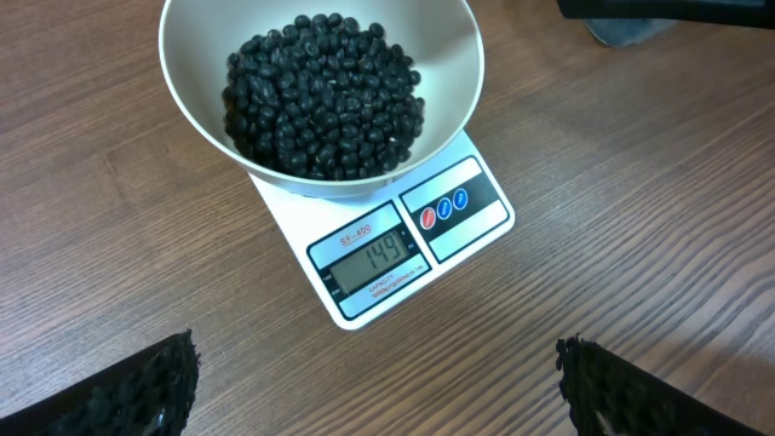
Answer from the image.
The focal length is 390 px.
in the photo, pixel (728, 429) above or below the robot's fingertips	below
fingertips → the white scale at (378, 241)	17.2 centimetres
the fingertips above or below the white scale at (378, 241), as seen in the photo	below
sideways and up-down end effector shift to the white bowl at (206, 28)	10.6 centimetres to the left; 7.2 centimetres up
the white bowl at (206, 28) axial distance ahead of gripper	18.1 centimetres
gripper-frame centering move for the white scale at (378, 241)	0.7 centimetres to the left; 5.9 centimetres down
